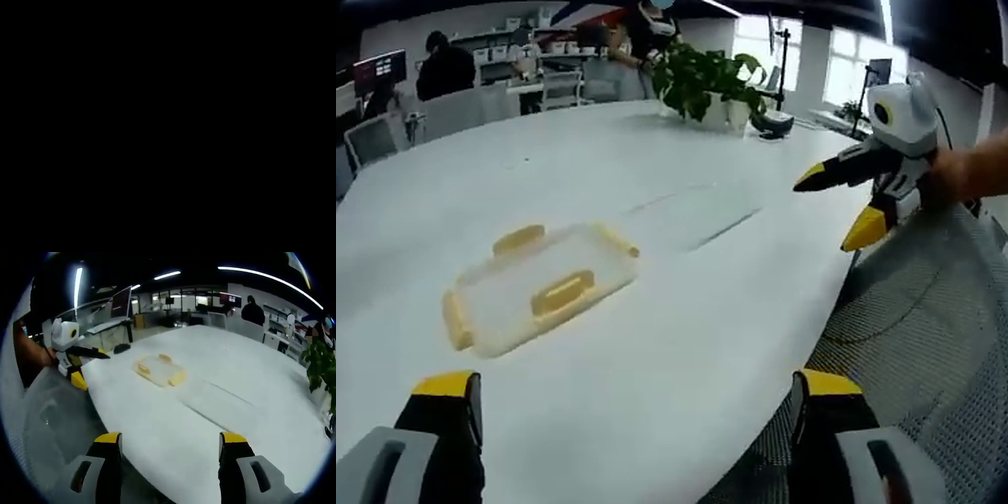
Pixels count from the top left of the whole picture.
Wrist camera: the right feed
The distance between the lens and the white table at (628, 187) is 17 in.
The point at (799, 294) sits 11 in from the camera.
Comparing the point at (603, 227) and the potted plant at (709, 80), the more distant object is the potted plant at (709, 80).
The image puts the point at (854, 54) at a depth of 124 in.
As far as I can tell, the point at (767, 157) is 26 in from the camera.
Relative to the camera, the point at (658, 449) sits at a depth of 6 in.
Looking at the point at (703, 26) and the point at (455, 384), the one further back is the point at (703, 26).
